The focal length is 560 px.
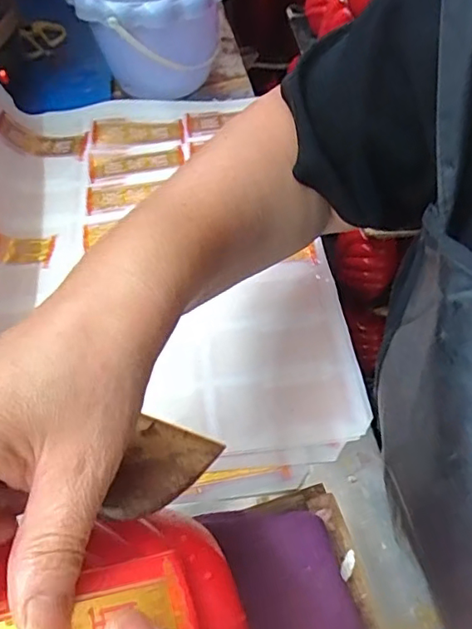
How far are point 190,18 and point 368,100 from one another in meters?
0.336

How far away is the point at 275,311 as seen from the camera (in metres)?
0.437

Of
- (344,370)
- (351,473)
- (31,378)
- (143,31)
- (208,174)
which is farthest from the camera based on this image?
(143,31)

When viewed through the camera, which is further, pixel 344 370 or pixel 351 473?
pixel 344 370

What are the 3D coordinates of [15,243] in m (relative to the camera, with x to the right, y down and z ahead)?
(-0.192, -0.061, 0.486)

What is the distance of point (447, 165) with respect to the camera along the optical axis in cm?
22.5

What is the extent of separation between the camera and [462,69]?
218 millimetres

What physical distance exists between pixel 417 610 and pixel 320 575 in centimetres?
7.7

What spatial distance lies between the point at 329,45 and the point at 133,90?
350 millimetres

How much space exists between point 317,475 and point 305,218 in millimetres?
166

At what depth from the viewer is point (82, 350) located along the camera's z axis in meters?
0.194

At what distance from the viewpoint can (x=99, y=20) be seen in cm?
53.6

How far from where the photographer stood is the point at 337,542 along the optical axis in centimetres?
30.2

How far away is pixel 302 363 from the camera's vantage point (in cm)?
41.1

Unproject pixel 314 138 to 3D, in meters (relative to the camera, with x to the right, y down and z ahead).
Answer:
(0.043, -0.096, 0.305)

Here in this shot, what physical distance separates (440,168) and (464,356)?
3.03 inches

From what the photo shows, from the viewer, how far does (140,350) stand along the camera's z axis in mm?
207

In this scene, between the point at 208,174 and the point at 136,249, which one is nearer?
the point at 136,249

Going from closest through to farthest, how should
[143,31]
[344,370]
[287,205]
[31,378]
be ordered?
[31,378]
[287,205]
[344,370]
[143,31]

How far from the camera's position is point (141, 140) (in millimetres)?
584

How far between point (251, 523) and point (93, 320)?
15.4 centimetres

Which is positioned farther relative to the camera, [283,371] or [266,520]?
[283,371]

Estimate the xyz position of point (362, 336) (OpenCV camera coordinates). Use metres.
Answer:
(0.217, 0.037, 0.947)
